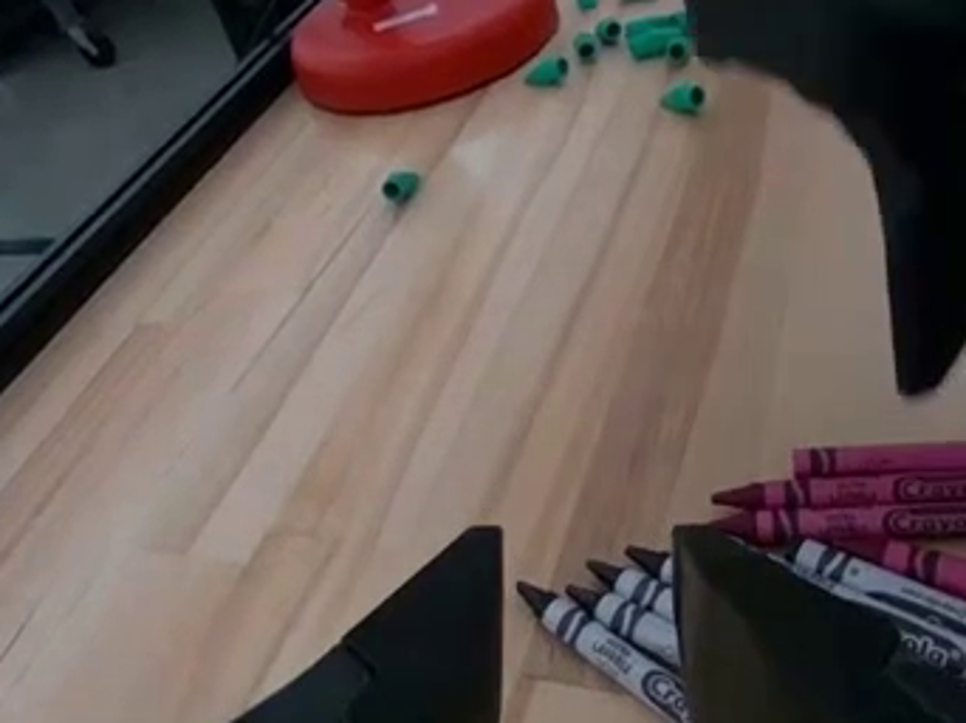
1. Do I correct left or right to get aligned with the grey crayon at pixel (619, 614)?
Right, that's it.
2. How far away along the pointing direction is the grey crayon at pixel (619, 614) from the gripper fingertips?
Something like 95 mm.
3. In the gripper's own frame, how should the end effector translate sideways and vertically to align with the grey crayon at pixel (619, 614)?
Shift 13 mm right and 65 mm down.
